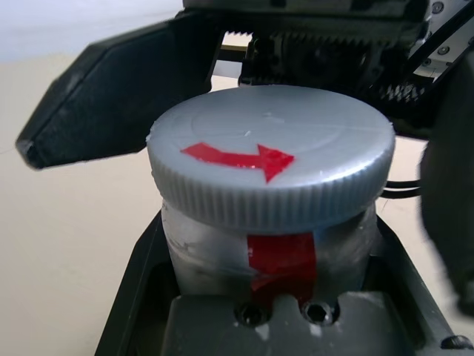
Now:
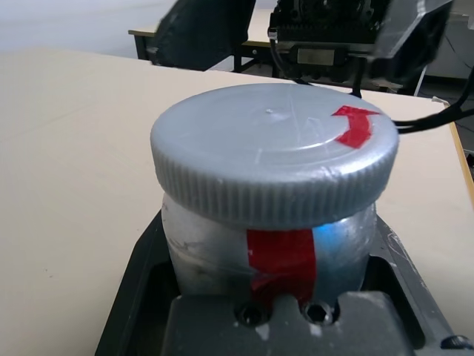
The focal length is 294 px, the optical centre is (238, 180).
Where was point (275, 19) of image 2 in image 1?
moved
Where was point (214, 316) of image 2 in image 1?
on the gripper
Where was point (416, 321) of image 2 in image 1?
on the gripper
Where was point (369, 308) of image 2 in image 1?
on the gripper
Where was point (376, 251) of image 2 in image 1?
on the gripper
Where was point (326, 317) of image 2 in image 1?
on the gripper
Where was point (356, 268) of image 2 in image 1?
on the gripper
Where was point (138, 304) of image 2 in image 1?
on the gripper
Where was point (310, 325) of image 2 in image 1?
on the gripper
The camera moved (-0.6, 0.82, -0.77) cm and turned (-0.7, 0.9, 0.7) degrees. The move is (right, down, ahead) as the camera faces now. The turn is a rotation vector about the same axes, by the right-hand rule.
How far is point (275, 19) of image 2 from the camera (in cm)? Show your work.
Same point in image 1: it moved, so can't triangulate
Depth ≈ 17.0 cm
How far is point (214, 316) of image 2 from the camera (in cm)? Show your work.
Same point in image 1: it moves with the camera, so can't triangulate
Depth ≈ 6.1 cm
